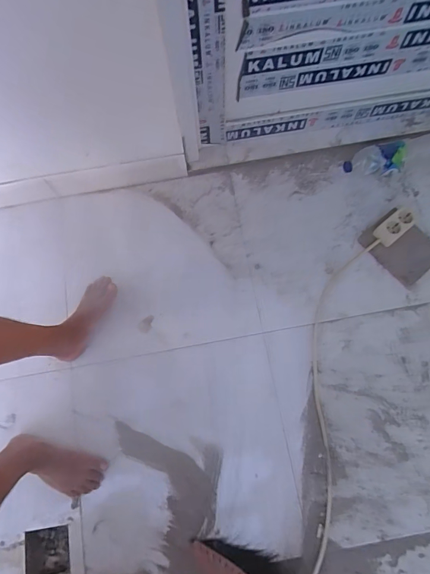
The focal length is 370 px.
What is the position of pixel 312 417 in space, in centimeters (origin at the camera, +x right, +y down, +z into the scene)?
(23.4, 31.4, 88.4)

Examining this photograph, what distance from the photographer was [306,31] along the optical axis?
77.8 centimetres

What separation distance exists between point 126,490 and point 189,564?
20.9 centimetres

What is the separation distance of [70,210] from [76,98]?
354mm

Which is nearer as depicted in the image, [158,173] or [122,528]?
[122,528]

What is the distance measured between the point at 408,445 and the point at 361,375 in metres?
0.184

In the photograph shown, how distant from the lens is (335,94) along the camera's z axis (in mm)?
959

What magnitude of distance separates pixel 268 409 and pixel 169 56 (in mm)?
804

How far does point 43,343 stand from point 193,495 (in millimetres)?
490

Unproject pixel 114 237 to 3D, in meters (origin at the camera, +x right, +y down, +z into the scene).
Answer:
(-0.305, -0.150, 1.112)

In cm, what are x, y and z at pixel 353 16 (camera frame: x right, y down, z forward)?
(28.5, -55.7, 75.8)

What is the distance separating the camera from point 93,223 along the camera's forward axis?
1105 millimetres

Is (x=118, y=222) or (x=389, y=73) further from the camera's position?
(x=118, y=222)

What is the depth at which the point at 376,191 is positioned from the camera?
1.039m

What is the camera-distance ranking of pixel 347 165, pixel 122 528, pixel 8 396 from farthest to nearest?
pixel 347 165 → pixel 8 396 → pixel 122 528

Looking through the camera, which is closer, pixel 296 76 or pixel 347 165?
pixel 296 76

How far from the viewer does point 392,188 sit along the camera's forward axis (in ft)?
3.381

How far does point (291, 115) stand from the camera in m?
1.002

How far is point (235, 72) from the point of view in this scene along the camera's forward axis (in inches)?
33.26

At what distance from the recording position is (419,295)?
0.945 metres

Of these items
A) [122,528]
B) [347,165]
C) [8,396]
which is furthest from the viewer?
[347,165]

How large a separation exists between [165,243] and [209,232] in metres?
0.136

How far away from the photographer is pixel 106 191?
3.514 ft
